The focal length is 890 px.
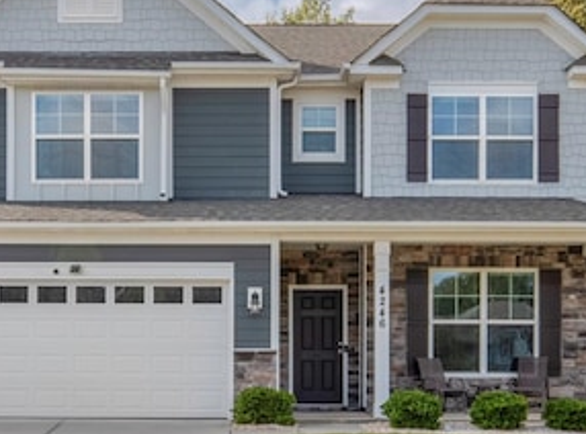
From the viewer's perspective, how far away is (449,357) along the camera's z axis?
14118 mm

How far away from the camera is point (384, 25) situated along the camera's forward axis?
17.5 metres

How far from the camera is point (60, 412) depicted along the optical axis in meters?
12.5

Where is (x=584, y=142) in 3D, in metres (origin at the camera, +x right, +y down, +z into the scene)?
(4.64, -1.18, 14.81)

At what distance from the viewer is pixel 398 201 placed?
1414 cm

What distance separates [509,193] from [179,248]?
5412mm

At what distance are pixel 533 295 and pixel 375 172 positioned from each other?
313 cm

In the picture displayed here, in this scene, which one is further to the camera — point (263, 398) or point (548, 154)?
point (548, 154)

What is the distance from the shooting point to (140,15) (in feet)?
47.4

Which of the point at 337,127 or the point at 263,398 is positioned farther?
the point at 337,127

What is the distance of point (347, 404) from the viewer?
47.1 ft

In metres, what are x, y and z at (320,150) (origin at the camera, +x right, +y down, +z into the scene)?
(0.44, -1.11, 15.00)

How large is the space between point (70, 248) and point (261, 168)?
335cm

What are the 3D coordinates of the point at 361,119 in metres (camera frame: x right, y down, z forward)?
(1.11, -1.60, 14.90)

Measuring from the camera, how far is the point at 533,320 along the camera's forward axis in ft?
46.9

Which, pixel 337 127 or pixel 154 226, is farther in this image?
pixel 337 127

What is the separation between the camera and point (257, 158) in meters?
14.2

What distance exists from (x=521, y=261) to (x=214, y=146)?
5158 millimetres

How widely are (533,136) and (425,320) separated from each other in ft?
11.3

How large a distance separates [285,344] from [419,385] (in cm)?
224

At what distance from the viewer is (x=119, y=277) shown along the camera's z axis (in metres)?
12.6
